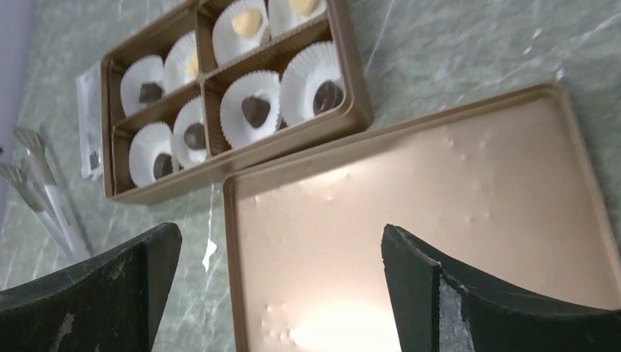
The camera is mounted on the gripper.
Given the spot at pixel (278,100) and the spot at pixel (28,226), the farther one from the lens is the spot at pixel (28,226).
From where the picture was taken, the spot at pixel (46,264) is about 58 cm away.
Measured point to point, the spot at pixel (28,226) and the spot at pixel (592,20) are 79 cm apart.
